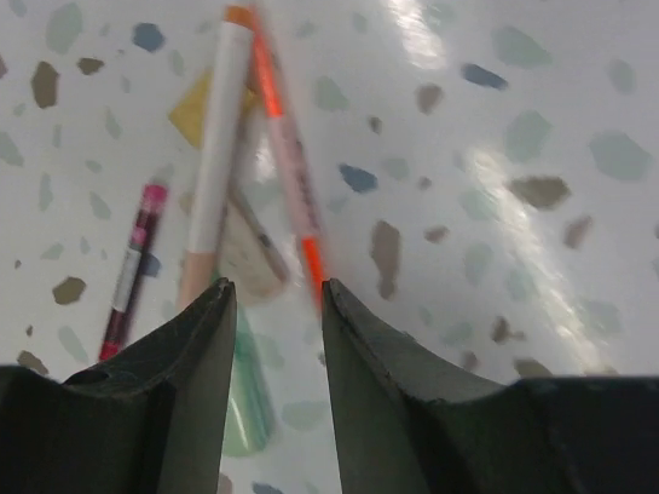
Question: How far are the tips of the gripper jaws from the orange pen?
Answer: 7 centimetres

